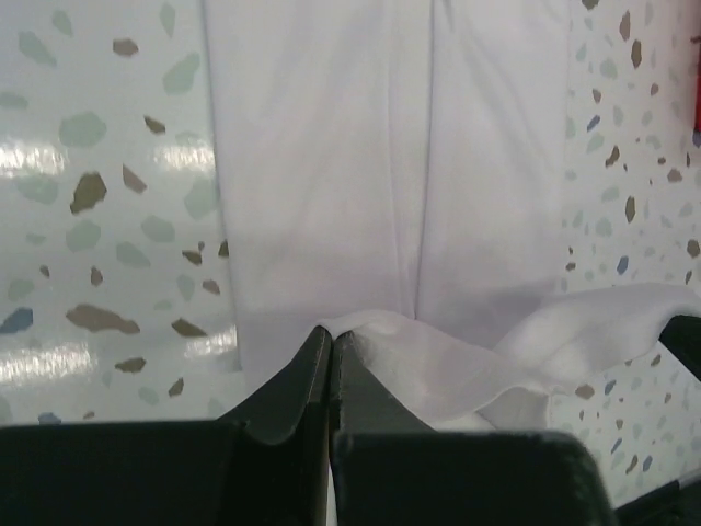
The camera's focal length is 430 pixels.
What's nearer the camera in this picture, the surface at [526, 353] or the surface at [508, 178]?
the surface at [526, 353]
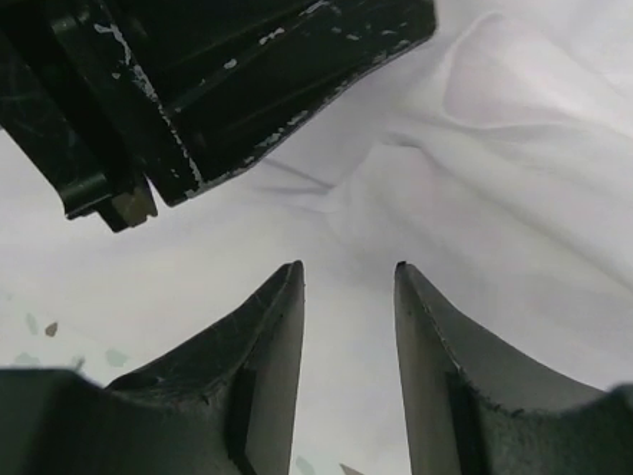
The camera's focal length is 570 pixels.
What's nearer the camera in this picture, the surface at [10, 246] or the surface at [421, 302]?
the surface at [421, 302]
